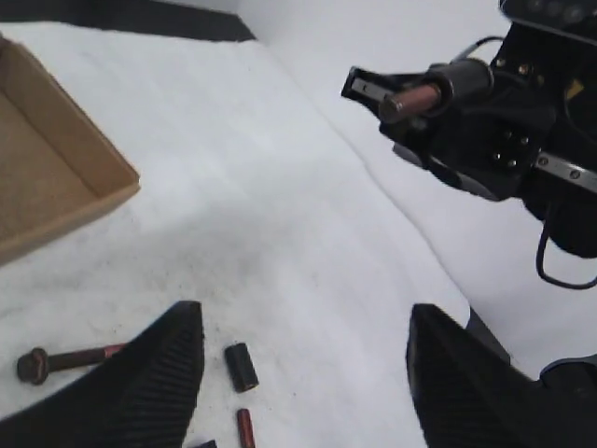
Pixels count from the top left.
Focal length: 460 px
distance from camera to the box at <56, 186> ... 34.0 cm
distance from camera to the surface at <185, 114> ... 51.6 cm
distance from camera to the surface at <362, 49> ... 71.9 cm
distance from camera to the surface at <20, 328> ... 26.7 cm
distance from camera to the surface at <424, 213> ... 75.3 cm
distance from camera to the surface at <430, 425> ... 10.2 cm
